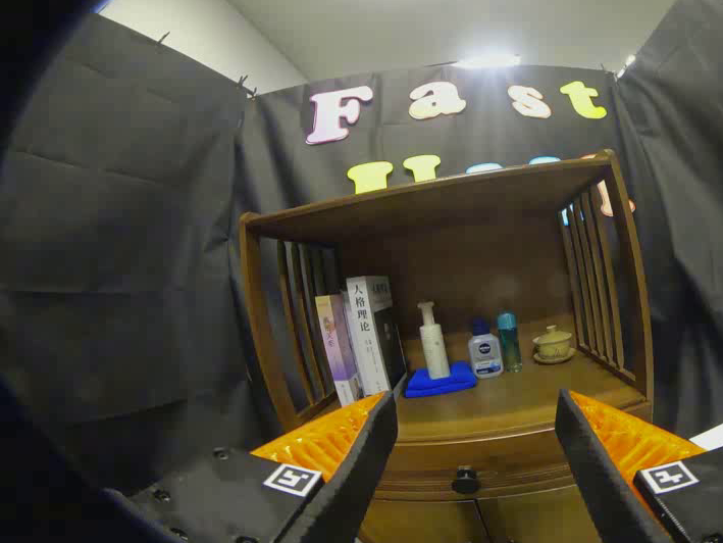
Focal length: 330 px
Please compute the straight-line distance between the dark round knob at column 465, row 480 and the slim teal bottle at column 510, row 341. I need it in centimeters. Tell me briefly.
Looks like 35.9 centimeters.
How far does the camera sit from the countertop at column 524, row 393? I need it in centimeters. Tell me briefly.
47.1 centimeters or so.
Depth of the saucer at column 558, row 360 from the viewer? I need it in centimeters. Tell me briefly.
Depth: 56.3 centimeters.
I want to know how far the slim teal bottle at column 510, row 341 is from the camera. I need it in centimeters. Tell me briefly.
60.3 centimeters or so.
what is distance of the white pump bottle at column 433, row 342 to the camera
I need it in centimeters. Tell me briefly.
Depth: 64.5 centimeters.
I need to know which of the folded blue cloth at column 430, row 387 and the spot at column 675, row 65 is farther from the camera. Tell me briefly.
That would be the spot at column 675, row 65.
